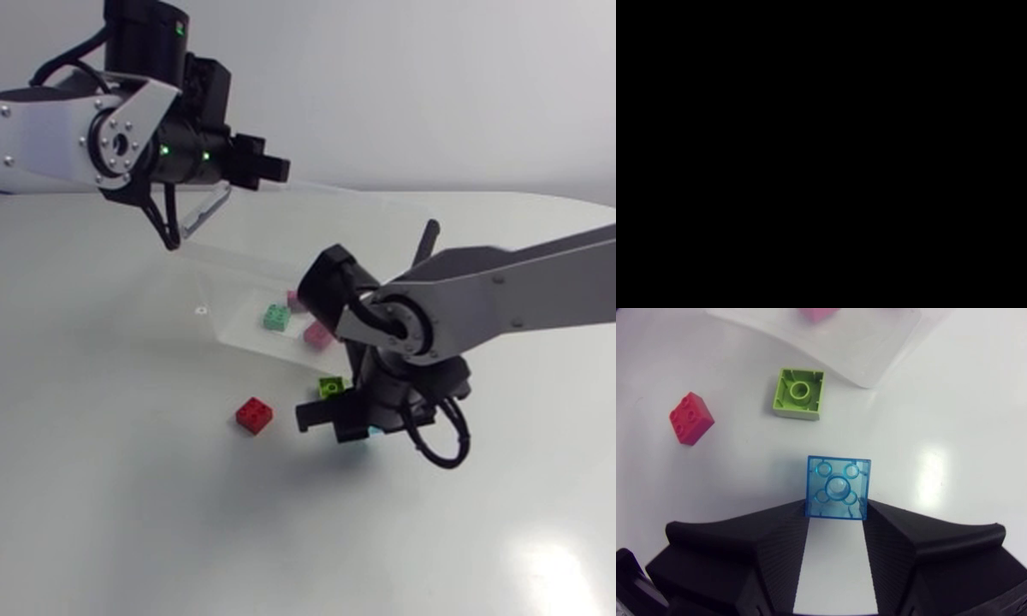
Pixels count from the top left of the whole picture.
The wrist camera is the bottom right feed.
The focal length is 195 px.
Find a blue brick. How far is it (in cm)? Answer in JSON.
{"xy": [839, 487], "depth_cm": 9.5}
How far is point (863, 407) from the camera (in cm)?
14.8
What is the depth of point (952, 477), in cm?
14.6
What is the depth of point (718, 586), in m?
0.029
